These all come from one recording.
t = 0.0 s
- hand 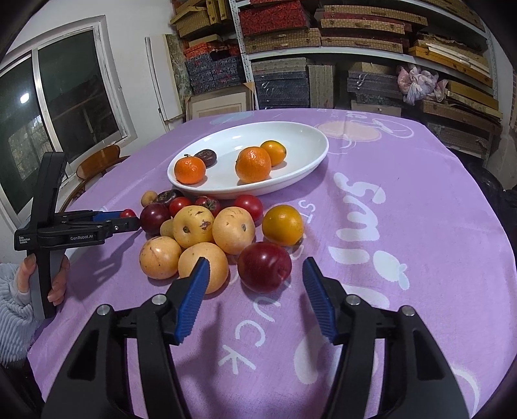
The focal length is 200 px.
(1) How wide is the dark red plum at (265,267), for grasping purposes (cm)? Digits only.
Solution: 3.9
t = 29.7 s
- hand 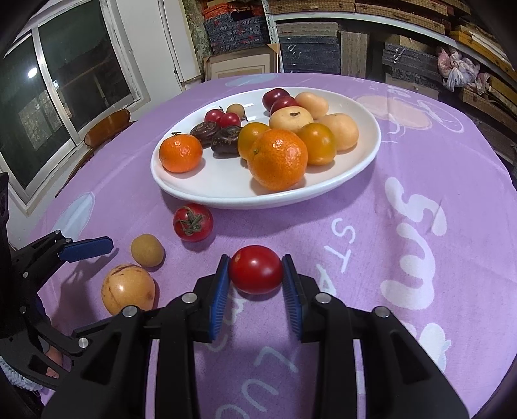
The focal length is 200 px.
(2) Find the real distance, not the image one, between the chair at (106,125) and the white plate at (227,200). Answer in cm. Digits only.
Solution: 110.5
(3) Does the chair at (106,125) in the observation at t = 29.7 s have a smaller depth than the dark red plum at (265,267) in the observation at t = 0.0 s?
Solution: nope
